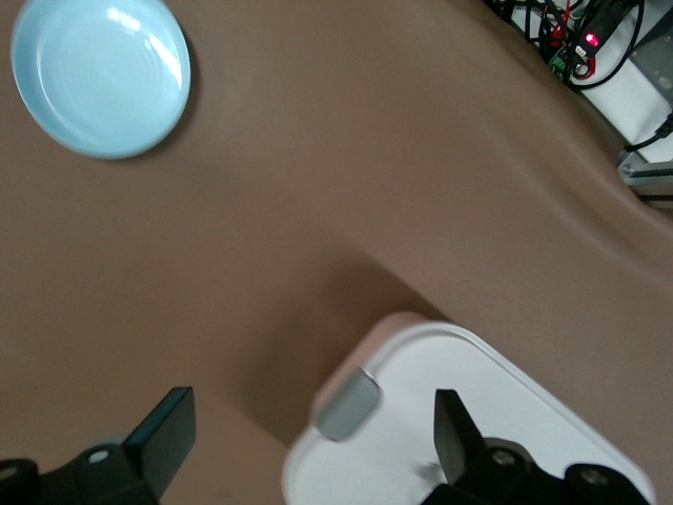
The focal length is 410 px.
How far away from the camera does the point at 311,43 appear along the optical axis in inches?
17.92

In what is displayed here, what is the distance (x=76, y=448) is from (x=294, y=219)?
39.7 cm

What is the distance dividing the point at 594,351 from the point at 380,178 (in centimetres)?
35.4

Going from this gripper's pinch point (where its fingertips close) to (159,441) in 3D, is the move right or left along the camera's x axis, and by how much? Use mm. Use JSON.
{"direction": "left", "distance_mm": 44}

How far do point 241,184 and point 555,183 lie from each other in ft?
1.227

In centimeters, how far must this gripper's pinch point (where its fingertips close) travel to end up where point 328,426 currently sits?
20.2

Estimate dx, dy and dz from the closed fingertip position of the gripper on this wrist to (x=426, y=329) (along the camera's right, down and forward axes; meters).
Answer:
(0.085, 0.000, 0.186)

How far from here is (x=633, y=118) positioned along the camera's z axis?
0.511m

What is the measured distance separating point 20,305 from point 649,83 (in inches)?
32.05

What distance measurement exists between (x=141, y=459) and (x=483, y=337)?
46.2 cm

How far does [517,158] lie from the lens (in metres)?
0.482

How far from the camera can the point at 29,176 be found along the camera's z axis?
1.509ft

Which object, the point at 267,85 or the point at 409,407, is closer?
the point at 409,407

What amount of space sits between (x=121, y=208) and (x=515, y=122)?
47.1 cm

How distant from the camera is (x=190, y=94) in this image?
45.6cm

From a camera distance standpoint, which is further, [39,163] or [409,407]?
[39,163]

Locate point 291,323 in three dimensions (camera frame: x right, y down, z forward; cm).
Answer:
(-5.9, 8.1, 49.7)

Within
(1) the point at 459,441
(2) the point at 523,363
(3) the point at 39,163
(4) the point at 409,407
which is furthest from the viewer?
(2) the point at 523,363

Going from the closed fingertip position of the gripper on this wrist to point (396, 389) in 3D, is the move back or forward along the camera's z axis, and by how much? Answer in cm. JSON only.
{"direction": "forward", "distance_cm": 18.4}

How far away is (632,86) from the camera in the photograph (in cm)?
50.6

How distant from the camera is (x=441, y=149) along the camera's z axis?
477 millimetres

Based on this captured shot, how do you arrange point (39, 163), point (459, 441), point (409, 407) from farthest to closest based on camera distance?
1. point (39, 163)
2. point (409, 407)
3. point (459, 441)

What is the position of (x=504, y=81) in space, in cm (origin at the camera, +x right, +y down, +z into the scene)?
(19.0, -20.3, 46.9)

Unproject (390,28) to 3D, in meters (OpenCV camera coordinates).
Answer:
(0.057, -0.257, 0.457)

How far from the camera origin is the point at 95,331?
19.17 inches

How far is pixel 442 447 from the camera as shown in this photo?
0.452ft

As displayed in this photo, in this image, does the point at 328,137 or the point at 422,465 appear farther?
the point at 328,137
